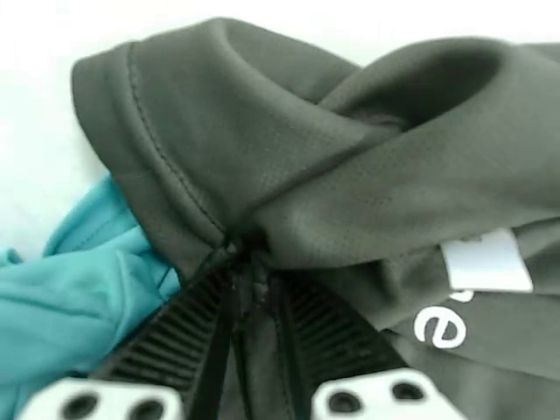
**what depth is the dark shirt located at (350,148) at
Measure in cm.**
about 10.7 centimeters

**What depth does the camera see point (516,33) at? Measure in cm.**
about 12.9 centimeters

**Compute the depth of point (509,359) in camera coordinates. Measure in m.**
about 0.131 meters

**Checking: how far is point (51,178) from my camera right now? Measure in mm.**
about 144 millimeters

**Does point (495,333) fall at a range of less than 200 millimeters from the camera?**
yes

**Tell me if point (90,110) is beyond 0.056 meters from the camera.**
yes

